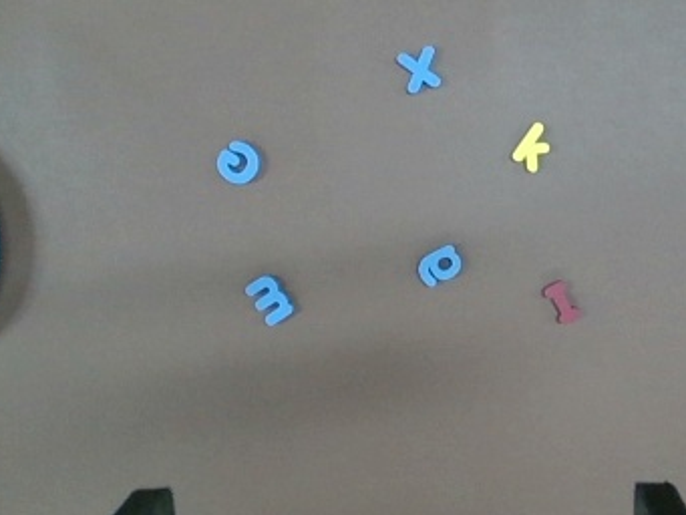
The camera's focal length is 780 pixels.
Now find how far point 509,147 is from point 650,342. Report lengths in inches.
7.3

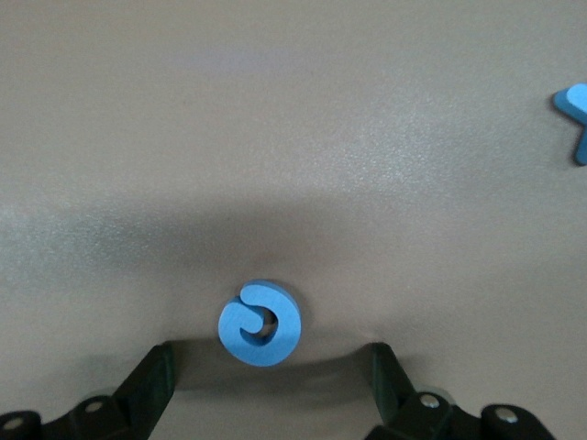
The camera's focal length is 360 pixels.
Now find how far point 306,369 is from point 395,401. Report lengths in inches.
1.6

